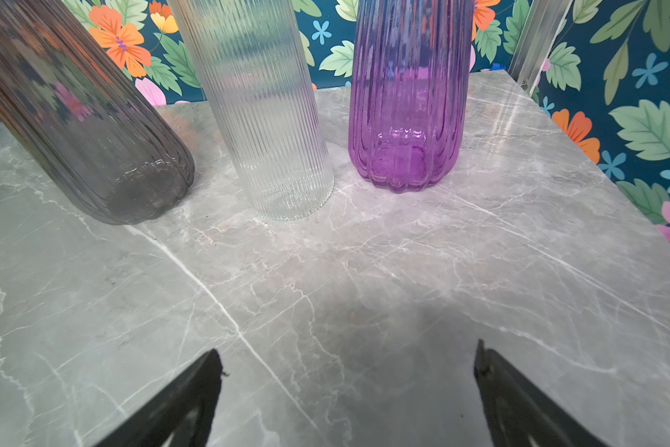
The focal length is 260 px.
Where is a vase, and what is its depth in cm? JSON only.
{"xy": [414, 26], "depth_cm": 15.8}
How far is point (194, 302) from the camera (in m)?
0.195
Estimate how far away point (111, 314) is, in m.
0.193
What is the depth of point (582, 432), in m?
0.060
